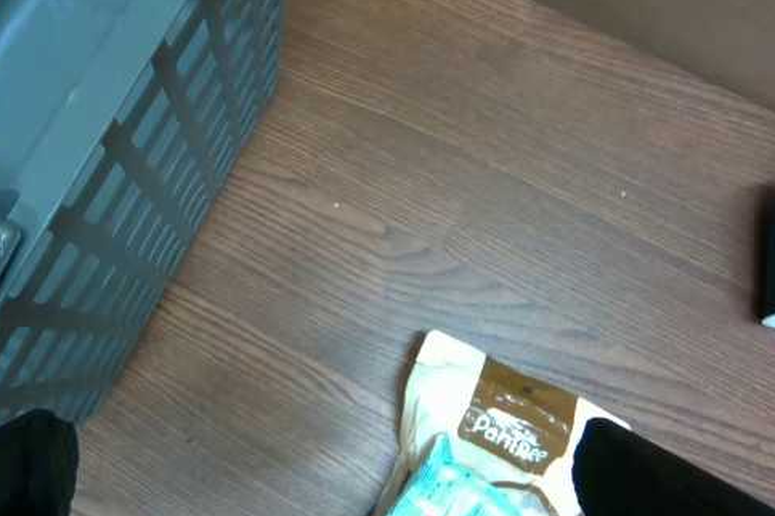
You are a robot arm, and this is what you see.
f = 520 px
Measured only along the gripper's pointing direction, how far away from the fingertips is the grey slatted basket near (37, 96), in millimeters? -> 363 mm
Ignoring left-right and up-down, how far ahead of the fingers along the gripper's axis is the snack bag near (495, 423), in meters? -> 0.195 m
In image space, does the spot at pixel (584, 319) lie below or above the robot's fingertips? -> Above
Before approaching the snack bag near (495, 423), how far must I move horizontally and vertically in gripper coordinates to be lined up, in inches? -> 4.7 in to the right / 7.2 in down
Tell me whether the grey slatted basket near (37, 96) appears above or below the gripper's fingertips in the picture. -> Above
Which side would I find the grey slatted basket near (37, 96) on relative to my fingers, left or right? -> Left
